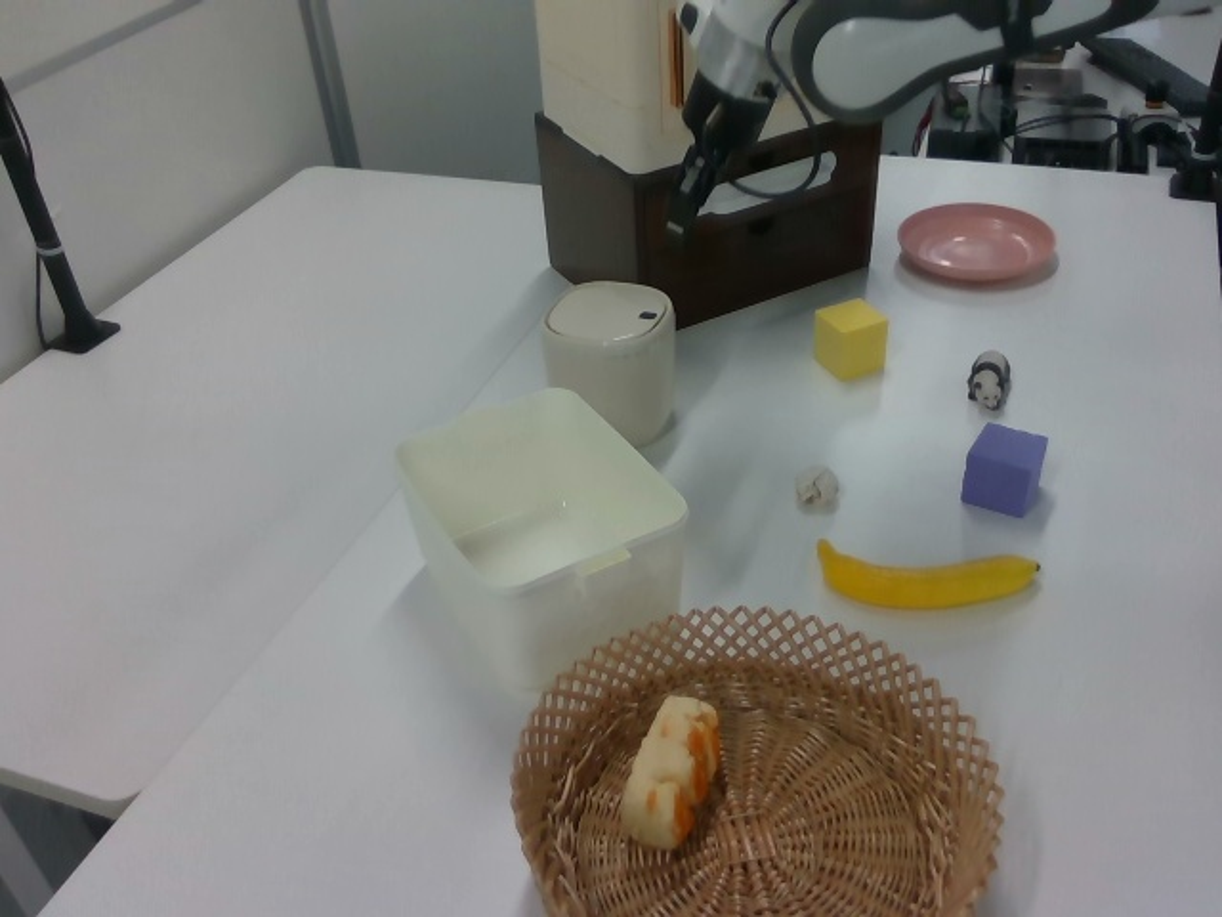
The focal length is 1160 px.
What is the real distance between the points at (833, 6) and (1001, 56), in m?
0.13
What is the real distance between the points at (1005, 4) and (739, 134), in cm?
27.0
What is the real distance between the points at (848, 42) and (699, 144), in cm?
21.6
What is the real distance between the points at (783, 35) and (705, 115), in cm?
10.0
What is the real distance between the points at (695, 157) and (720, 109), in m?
0.05
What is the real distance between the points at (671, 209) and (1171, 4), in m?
0.44
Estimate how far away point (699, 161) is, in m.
1.05
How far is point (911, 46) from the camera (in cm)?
84.2
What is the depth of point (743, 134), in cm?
103.0
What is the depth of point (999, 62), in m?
0.84
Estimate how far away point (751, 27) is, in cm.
95.2
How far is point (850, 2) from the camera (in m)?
0.85
